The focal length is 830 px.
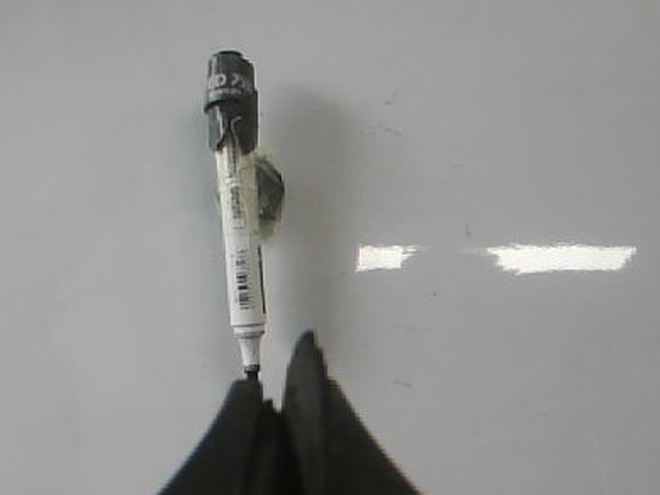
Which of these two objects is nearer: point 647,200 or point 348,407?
point 348,407

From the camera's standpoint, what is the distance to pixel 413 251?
0.363 meters

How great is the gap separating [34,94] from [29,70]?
0.45 inches

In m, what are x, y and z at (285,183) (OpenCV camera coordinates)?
(-0.020, -0.028, 0.366)

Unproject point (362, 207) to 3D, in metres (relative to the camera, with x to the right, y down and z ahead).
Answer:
(0.014, -0.017, 0.365)

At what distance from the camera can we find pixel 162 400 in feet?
1.168

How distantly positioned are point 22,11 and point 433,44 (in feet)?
0.615

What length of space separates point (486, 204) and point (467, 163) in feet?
0.064

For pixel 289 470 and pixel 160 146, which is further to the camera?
pixel 160 146

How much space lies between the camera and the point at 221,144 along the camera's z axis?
0.263 m

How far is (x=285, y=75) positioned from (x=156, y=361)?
0.139 meters

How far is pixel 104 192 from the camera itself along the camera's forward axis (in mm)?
366

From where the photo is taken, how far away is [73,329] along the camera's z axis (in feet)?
1.180

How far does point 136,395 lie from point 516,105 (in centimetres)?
20.8

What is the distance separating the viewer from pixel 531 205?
36.6cm

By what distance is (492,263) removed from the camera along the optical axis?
36.3 cm

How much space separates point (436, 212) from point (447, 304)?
0.040 m

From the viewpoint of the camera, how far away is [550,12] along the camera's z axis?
1.231 feet

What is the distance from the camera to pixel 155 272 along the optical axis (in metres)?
0.362

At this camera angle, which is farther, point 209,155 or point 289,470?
point 209,155

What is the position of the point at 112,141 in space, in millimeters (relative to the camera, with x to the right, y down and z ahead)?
(-97, -48, 369)
